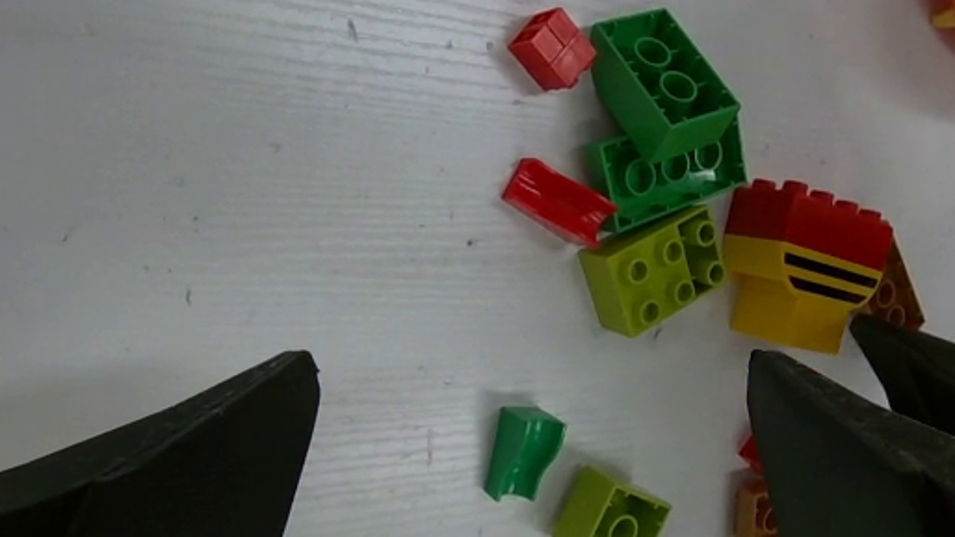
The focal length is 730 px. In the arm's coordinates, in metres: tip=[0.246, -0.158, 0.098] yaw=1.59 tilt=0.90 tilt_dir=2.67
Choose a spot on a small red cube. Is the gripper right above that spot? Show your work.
Small red cube: pixel (552, 47)
Going straight down, the gripper lands at: (388, 308)
Offset right in the image ≈ 0.050 m
Offset up in the image ≈ 0.080 m
Image right, in the arm's axes = (cos(yaw), sin(yaw)) = (cos(1.59), sin(1.59)) = (-0.019, 1.000)
Image up, in the arm's axes = (-sin(yaw), cos(yaw)) = (-1.000, -0.019)
Move = offset right × image right + offset up × image up = 0.050 × (-0.019, 1.000) + 0.080 × (-1.000, -0.019) = (-0.081, 0.048) m
Goal = tip + move = (0.246, -0.158) + (-0.081, 0.048) = (0.165, -0.110) m
Length of the move = √((-0.081)² + 0.048²) = 0.094 m
Lined up (within 0.02 m)? 0.094 ≥ 0.02, so no
